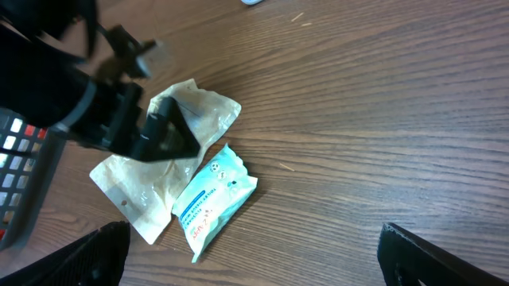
> How long is the white printed packet at (221, 187) in centimeters? Round it. Digits only.
11
